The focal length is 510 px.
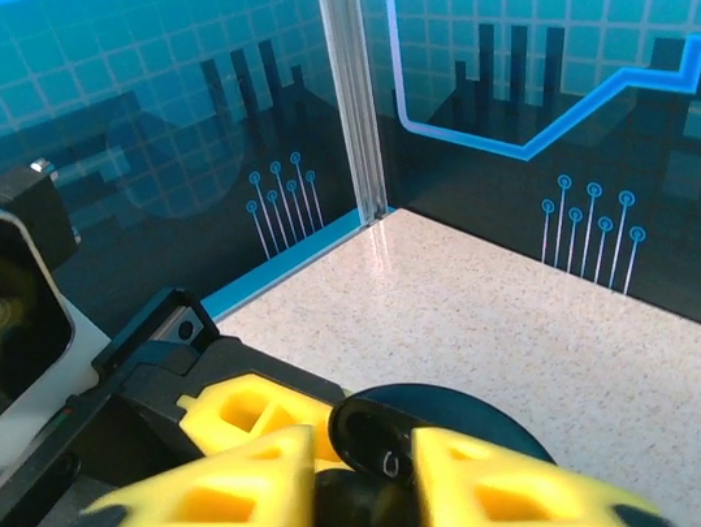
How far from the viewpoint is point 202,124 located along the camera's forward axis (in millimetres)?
662

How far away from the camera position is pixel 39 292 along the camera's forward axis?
0.100 m

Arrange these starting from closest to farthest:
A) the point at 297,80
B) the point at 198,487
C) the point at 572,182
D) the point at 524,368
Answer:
the point at 198,487
the point at 524,368
the point at 572,182
the point at 297,80

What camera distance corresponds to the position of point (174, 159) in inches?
25.82

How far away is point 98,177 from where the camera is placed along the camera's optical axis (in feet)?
1.977

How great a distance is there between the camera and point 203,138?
0.671 m

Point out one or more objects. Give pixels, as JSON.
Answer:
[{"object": "glass corner post", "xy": [349, 89]}]

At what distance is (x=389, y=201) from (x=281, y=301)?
0.291 meters

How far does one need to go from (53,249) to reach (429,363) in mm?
495

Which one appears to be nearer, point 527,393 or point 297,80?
point 527,393

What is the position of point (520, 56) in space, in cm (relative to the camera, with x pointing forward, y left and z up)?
(56.7, -19.2, 23.3)

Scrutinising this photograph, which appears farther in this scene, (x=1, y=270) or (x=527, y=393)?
(x=527, y=393)

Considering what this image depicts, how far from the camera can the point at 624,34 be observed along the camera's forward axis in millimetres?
476

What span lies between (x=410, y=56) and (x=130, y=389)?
2.165 ft

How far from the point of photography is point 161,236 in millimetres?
681

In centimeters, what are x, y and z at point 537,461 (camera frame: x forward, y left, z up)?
(7.5, -2.8, -2.9)

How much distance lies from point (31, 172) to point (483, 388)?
49.3cm

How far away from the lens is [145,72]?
0.595 metres
